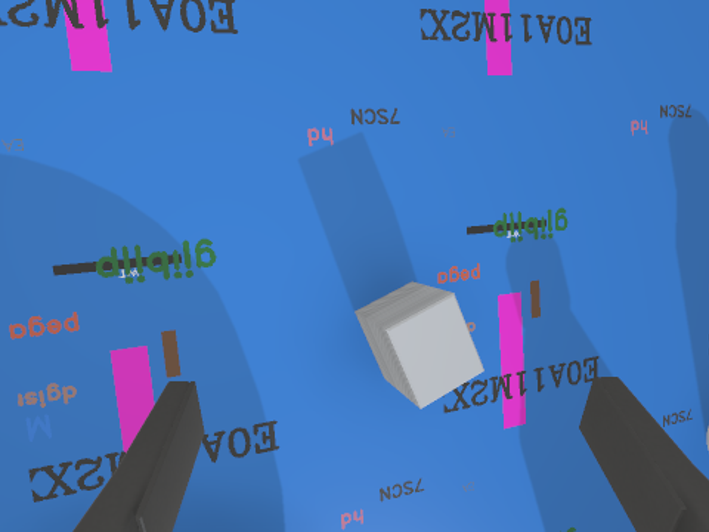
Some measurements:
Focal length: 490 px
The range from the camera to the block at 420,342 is 19.5 centimeters.
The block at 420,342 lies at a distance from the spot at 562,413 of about 12.8 centimeters.
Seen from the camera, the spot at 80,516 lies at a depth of 20.3 centimeters.
